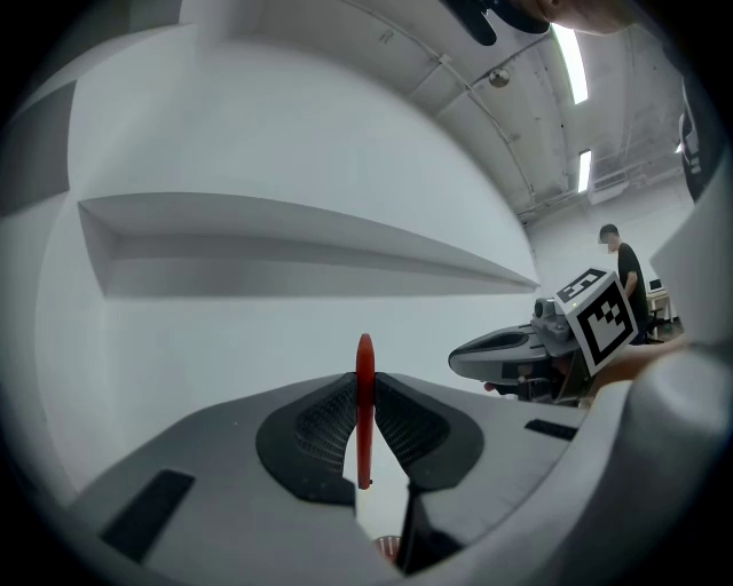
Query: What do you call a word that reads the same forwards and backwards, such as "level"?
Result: A word that reads the same in both directions is called a palindrome.
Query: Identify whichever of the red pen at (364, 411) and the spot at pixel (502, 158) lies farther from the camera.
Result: the spot at pixel (502, 158)
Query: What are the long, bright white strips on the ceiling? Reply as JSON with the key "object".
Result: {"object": "ceiling lights"}
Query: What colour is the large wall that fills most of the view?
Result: The large wall is white.
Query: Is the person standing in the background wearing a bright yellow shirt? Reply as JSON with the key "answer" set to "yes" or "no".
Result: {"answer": "no"}
